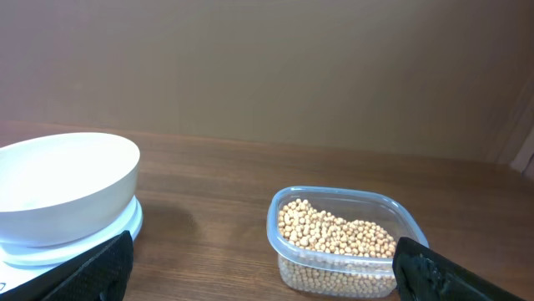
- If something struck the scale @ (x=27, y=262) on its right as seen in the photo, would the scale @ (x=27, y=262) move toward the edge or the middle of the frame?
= the edge
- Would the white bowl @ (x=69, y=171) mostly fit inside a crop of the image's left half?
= yes
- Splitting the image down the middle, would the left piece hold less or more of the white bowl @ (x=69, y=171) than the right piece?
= more
